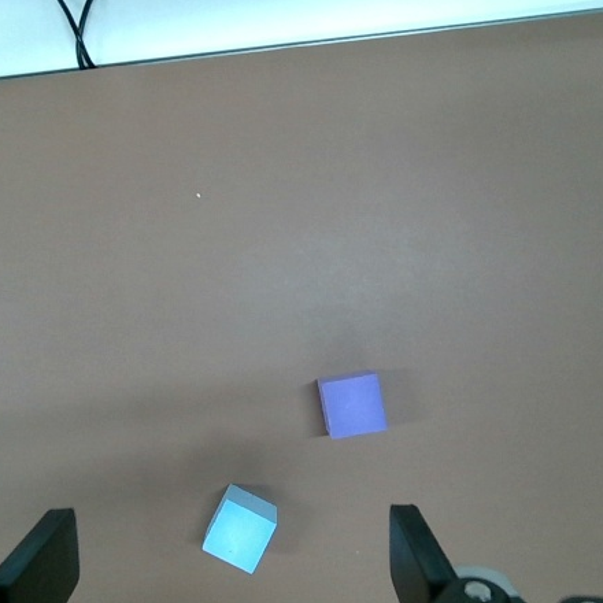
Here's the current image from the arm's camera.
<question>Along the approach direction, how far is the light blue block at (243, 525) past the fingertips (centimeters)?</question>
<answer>Looking down the gripper's axis, the fingertips are behind the light blue block at (243, 525) by 37.1cm.</answer>
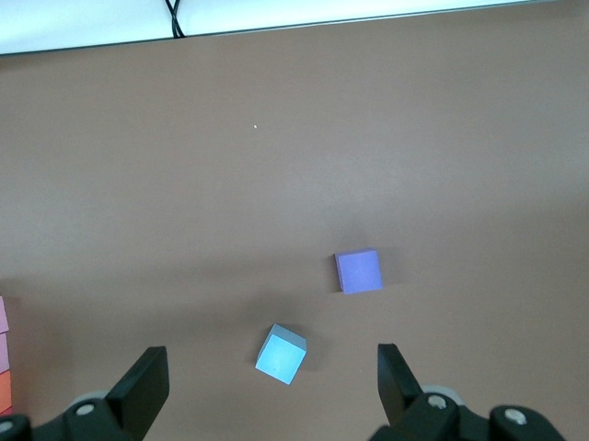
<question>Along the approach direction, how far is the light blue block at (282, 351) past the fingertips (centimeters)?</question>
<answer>Looking down the gripper's axis, the fingertips are behind the light blue block at (282, 351) by 36.5cm.</answer>
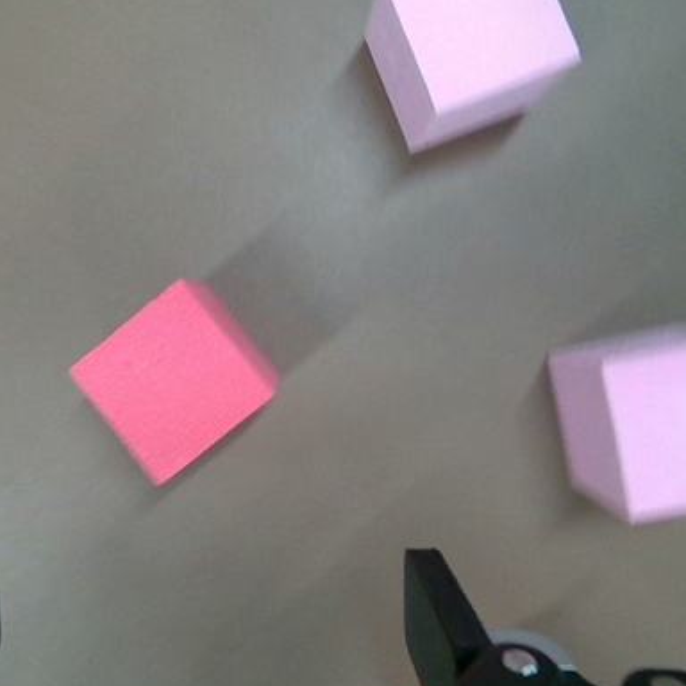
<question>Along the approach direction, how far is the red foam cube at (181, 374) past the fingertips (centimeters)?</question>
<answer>Looking down the gripper's axis, the fingertips are behind the red foam cube at (181, 374) by 11.5cm.</answer>
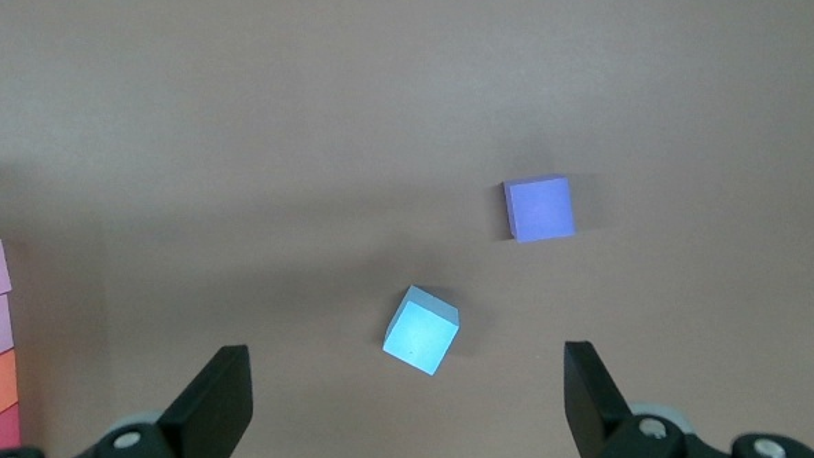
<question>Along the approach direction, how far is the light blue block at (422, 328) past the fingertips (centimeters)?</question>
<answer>Looking down the gripper's axis, the fingertips are behind the light blue block at (422, 328) by 37.0cm.</answer>
